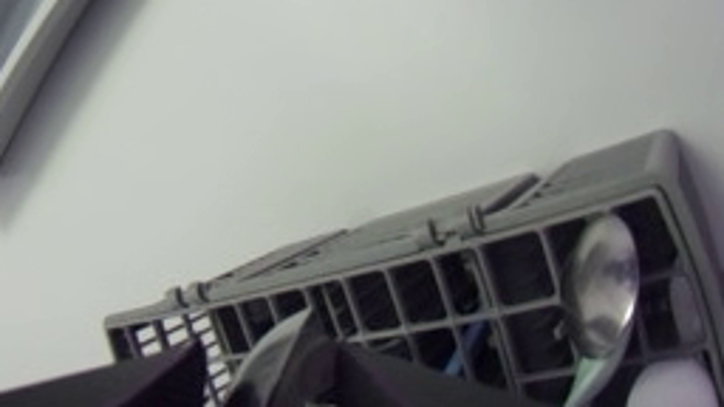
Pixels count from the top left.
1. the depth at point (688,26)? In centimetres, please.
Approximately 22.1 centimetres
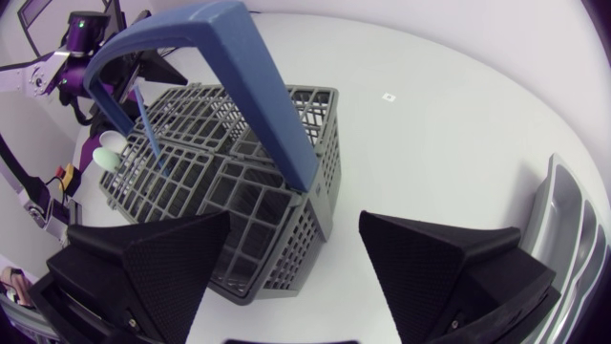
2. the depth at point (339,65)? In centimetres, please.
Approximately 37.3 centimetres
